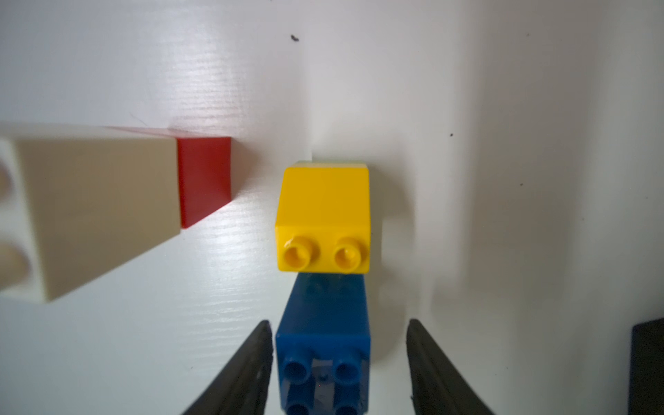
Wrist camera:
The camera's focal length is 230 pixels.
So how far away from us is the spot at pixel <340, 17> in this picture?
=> 10.0 cm
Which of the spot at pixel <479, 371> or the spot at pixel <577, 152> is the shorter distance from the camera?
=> the spot at pixel <577, 152>
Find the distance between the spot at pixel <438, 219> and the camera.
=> 12.6 cm
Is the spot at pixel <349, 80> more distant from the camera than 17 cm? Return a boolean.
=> false
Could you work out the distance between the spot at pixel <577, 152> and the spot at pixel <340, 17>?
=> 13.3 cm
